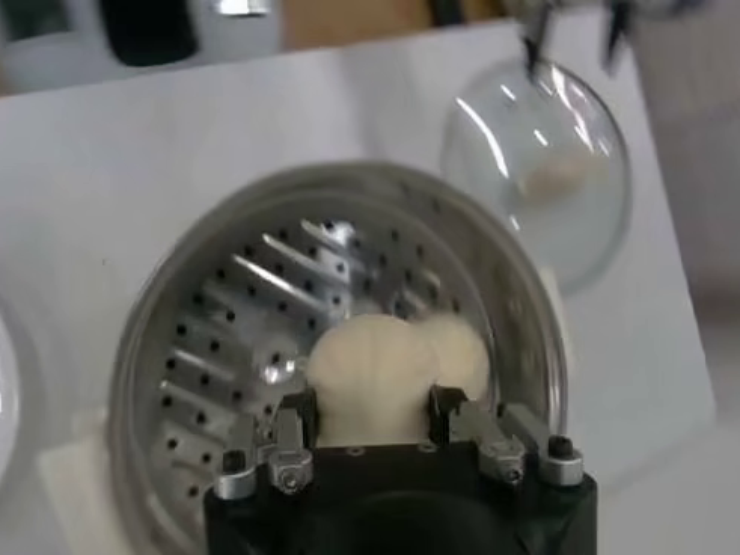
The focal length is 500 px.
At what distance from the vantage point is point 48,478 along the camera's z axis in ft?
0.840

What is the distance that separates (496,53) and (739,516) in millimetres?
590

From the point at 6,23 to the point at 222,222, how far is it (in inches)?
33.72

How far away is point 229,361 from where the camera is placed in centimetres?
33.6

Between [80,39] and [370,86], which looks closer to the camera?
[370,86]

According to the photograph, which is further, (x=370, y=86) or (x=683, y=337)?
(x=683, y=337)

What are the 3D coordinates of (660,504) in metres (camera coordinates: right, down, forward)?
(0.344, 0.269, 0.593)

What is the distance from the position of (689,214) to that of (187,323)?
1.100 metres

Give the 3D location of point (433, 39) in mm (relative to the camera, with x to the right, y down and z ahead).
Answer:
(73, -276, 585)

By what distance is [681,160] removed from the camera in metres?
1.071

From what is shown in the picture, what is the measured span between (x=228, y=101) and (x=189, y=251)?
0.250 metres

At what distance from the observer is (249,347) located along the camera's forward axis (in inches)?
13.46

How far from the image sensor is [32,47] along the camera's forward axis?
84.1cm

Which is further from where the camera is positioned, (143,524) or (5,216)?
(5,216)

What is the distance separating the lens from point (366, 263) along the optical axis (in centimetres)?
37.7

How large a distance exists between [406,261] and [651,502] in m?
0.469

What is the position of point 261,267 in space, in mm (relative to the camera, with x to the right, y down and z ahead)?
(-77, -7, 347)

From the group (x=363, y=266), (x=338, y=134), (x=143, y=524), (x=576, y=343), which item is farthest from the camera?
(x=576, y=343)

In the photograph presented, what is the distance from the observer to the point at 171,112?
1.529 feet

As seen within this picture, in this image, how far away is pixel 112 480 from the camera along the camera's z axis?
26.1 centimetres

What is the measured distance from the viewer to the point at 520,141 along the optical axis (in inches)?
24.14

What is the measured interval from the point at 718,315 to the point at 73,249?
1218 mm

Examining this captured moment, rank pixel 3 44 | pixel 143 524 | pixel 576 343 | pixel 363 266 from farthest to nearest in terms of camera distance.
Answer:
pixel 3 44 → pixel 576 343 → pixel 363 266 → pixel 143 524
